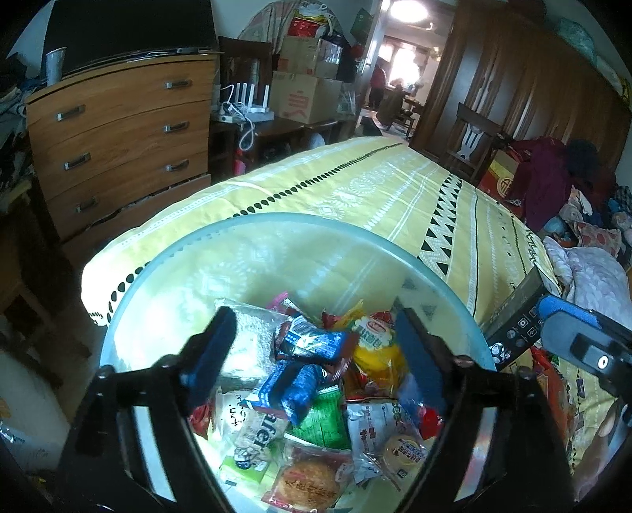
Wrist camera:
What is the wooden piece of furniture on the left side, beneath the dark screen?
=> It is a wooden chest of drawers with dark handles.
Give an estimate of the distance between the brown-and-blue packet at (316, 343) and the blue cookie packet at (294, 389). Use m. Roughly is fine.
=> 0.05m.
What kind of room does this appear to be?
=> A cluttered bedroom
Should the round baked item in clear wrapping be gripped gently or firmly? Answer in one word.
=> Gently
